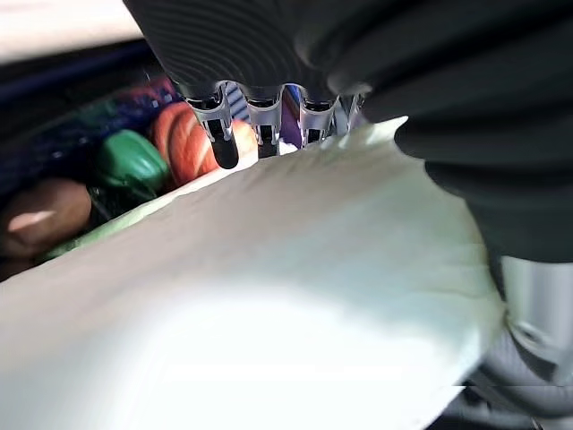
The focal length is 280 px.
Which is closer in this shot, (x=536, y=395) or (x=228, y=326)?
(x=228, y=326)

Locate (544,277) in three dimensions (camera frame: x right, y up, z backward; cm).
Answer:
(5.6, -1.0, -6.2)

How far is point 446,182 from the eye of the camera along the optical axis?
2.58 inches

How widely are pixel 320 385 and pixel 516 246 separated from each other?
0.059 m

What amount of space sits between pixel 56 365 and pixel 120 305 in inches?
0.90

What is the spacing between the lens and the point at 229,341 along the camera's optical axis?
0.081 m

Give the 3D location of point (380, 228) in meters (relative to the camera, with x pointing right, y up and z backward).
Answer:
(0.031, 0.001, -0.097)

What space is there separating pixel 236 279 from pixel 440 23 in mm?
77

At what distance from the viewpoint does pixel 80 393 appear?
78mm

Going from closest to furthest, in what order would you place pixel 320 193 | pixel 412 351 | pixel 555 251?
pixel 555 251 → pixel 412 351 → pixel 320 193

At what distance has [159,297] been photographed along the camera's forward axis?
0.290 ft

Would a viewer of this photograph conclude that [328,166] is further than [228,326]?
Yes

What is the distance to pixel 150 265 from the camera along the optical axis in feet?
0.311

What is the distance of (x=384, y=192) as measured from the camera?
0.105m

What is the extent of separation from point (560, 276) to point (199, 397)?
93 millimetres

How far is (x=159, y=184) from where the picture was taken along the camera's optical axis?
1.217ft

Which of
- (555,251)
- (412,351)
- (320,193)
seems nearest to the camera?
(555,251)

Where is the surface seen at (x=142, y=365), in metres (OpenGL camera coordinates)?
(-0.043, -0.038, -0.081)

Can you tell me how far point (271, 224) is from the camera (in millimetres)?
102

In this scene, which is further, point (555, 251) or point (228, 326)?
point (228, 326)

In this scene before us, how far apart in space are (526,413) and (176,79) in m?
0.224

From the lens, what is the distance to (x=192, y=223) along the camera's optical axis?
112 mm
